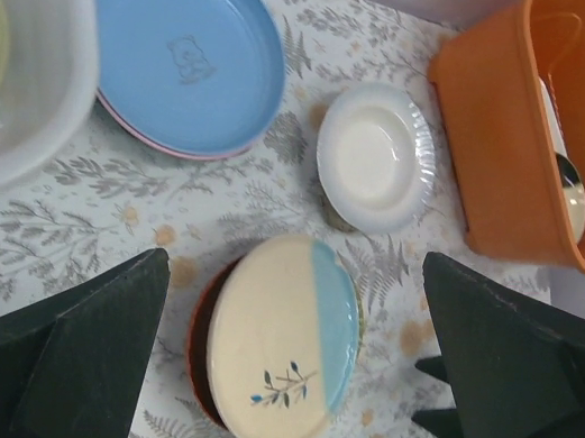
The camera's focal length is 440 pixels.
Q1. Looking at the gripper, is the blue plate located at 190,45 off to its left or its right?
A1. Left, judging by the image.

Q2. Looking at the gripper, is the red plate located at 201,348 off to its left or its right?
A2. Left, judging by the image.

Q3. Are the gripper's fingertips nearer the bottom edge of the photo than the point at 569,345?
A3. No.

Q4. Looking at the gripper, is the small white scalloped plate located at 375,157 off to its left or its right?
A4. Right, judging by the image.

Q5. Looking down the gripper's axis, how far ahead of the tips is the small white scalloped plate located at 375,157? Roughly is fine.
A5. 13 inches in the pointing direction.

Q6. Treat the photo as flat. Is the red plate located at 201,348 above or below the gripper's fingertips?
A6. In the photo, the red plate located at 201,348 is below the gripper's fingertips.

